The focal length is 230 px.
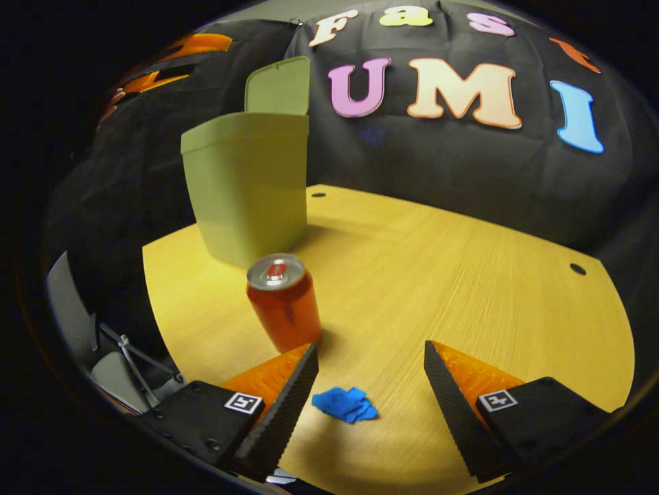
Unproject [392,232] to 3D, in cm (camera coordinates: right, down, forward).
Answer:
(15.1, -4.4, 52.4)

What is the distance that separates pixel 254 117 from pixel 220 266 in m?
0.312

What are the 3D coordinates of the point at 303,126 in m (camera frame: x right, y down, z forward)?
(-0.061, -0.266, 0.383)

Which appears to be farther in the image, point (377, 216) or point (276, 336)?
point (377, 216)

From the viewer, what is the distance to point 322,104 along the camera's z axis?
77.7cm

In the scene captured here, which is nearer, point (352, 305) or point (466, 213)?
point (352, 305)

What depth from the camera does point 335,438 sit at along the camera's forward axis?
128mm

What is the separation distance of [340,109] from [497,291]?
877mm

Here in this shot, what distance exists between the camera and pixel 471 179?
58.4 centimetres

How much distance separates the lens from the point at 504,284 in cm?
30.6

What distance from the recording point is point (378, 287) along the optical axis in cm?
33.4

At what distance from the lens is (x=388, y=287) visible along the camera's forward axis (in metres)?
0.331

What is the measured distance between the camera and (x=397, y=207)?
71.1cm

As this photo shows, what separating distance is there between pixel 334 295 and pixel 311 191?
700mm

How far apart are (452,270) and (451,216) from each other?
0.355 meters

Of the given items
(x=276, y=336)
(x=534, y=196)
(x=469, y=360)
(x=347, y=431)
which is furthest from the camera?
(x=534, y=196)

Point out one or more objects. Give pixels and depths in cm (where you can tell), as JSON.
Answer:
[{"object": "red pop can", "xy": [283, 305], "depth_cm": 18.1}, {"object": "bin", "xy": [245, 196], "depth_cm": 32.0}, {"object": "round-edged wooden table", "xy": [455, 275], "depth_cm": 34.7}, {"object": "lid", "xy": [280, 86]}]

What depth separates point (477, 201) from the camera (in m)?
0.602
